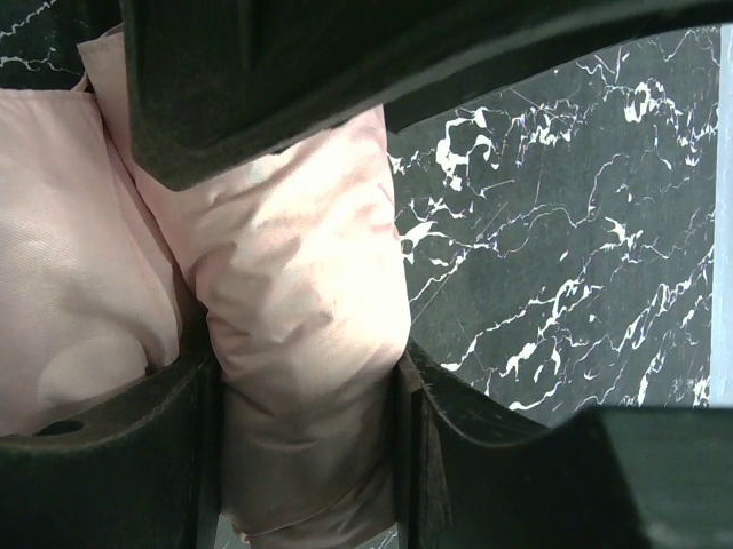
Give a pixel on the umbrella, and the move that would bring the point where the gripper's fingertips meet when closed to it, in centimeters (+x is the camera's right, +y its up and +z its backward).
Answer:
(298, 286), offset (0.3, 1.7, 4.8)

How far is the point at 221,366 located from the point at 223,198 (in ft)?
0.132

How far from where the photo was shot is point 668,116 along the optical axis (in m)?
0.383

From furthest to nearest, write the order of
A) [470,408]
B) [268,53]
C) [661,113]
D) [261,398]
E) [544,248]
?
1. [661,113]
2. [544,248]
3. [261,398]
4. [470,408]
5. [268,53]

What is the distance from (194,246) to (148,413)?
0.035m

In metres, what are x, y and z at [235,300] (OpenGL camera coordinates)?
(-0.027, -0.005, -0.100)

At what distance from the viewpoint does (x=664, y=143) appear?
38.4 cm

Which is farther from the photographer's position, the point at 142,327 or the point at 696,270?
the point at 696,270

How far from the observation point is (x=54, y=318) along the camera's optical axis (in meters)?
0.101

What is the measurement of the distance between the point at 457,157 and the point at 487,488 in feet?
0.606

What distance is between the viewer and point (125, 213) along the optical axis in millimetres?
108

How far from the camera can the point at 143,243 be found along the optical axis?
109 millimetres

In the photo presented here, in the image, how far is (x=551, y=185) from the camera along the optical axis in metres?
0.278

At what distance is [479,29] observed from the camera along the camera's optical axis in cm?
4.4

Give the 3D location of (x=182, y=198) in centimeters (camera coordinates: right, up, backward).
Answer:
(-3.7, 1.5, -9.7)

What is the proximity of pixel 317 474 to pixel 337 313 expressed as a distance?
0.037m

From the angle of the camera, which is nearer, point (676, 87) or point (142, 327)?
point (142, 327)

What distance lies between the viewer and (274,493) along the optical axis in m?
0.110
